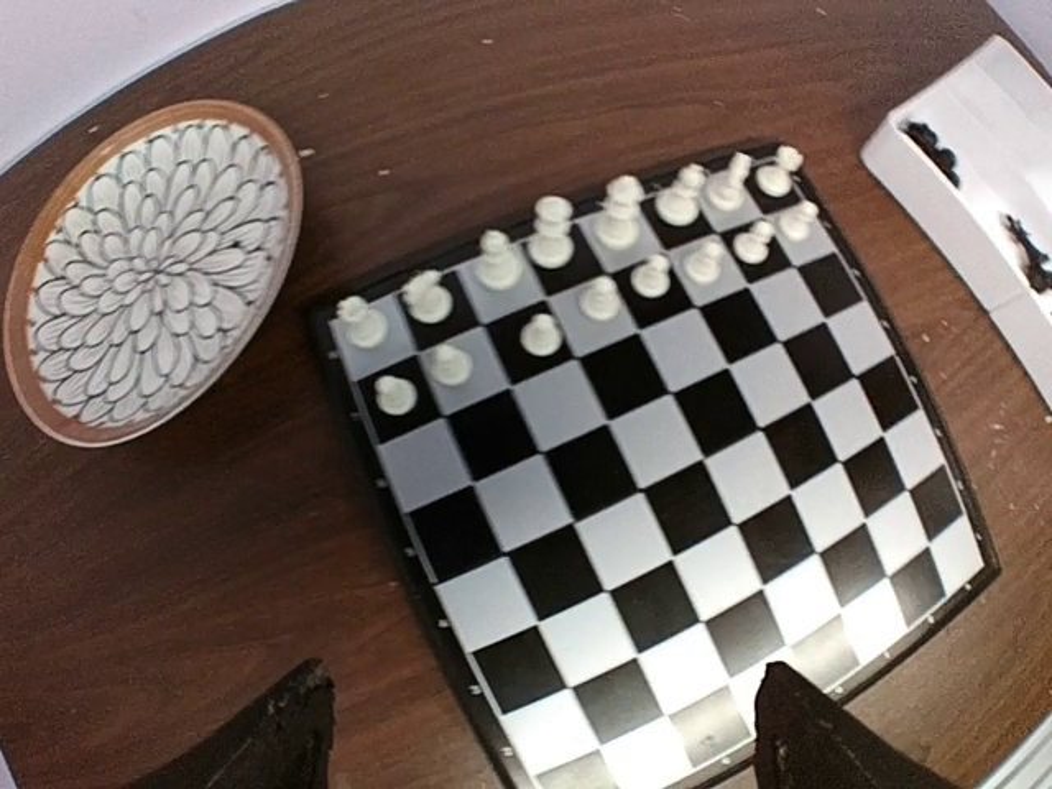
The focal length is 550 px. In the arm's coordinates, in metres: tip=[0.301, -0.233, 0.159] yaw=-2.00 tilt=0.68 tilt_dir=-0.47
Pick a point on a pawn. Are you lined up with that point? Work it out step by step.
Pawn: pixel (651, 280)
Where the gripper would land if lowered vertically: (536, 618)
Gap right in the picture ≈ 0.051 m
Gap up in the picture ≈ 0.148 m
Picture right, in the arm's axes = (cos(yaw), sin(yaw)) = (cos(-2.00), sin(-2.00)) = (-0.416, -0.909)
Picture up, in the arm's axes = (-sin(yaw), cos(yaw)) = (0.909, -0.416)
Move = gap right × picture right + gap up × picture up = 0.051 × (-0.416, -0.909) + 0.148 × (0.909, -0.416) = (0.113, -0.108) m
Target = tip + move = (0.301, -0.233) + (0.113, -0.108) = (0.414, -0.341) m
Length of the move = √(0.113² + (-0.108)²) = 0.156 m
Lined up (within 0.02 m)? 0.156 ≥ 0.02, so no
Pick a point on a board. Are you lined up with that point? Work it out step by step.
Board: pixel (702, 493)
Where the gripper would land if lowered vertically: (536, 618)
Gap right in the picture ≈ 0.072 m
Gap up in the picture ≈ 0.053 m
Picture right, in the arm's axes = (cos(yaw), sin(yaw)) = (cos(-2.00), sin(-2.00)) = (-0.416, -0.909)
Picture up, in the arm's axes = (-sin(yaw), cos(yaw)) = (0.909, -0.416)
Move = gap right × picture right + gap up × picture up = 0.072 × (-0.416, -0.909) + 0.053 × (0.909, -0.416) = (0.018, -0.087) m
Target = tip + move = (0.301, -0.233) + (0.018, -0.087) = (0.319, -0.320) m
Length of the move = √(0.018² + (-0.087)²) = 0.089 m
Lined up (within 0.02 m)? 0.089 ≥ 0.02, so no
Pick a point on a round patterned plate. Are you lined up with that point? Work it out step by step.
Round patterned plate: pixel (152, 267)
Where the gripper would land if lowered vertically: (536, 618)
Gap right in the picture ≈ -0.221 m
Gap up in the picture ≈ 0.170 m
Picture right, in the arm's axes = (cos(yaw), sin(yaw)) = (cos(-2.00), sin(-2.00)) = (-0.416, -0.909)
Picture up, in the arm's axes = (-sin(yaw), cos(yaw)) = (0.909, -0.416)
Move = gap right × picture right + gap up × picture up = -0.221 × (-0.416, -0.909) + 0.170 × (0.909, -0.416) = (0.246, 0.130) m
Target = tip + move = (0.301, -0.233) + (0.246, 0.130) = (0.547, -0.103) m
Length of the move = √(0.246² + 0.130²) = 0.278 m
Lined up (within 0.02 m)? 0.278 ≥ 0.02, so no
